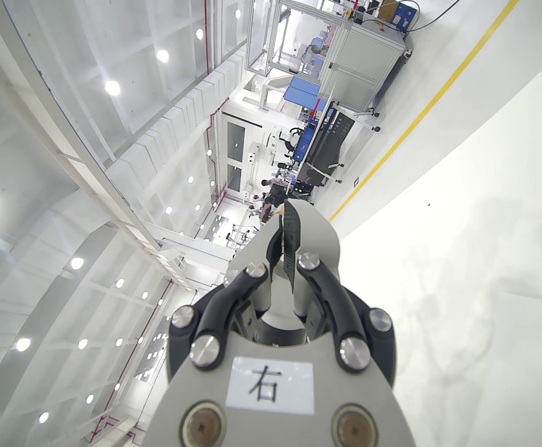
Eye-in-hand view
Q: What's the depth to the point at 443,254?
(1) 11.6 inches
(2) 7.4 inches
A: 1
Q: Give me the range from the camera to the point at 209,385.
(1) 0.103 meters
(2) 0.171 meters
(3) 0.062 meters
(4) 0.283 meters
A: 3
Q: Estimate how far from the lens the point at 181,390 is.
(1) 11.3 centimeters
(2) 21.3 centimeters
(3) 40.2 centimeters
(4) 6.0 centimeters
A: 4
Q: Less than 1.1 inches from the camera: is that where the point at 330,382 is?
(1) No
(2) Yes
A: 1
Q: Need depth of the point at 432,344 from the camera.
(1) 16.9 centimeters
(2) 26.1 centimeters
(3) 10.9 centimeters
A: 2
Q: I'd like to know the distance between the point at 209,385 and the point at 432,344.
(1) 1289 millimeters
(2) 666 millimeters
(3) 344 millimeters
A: 3
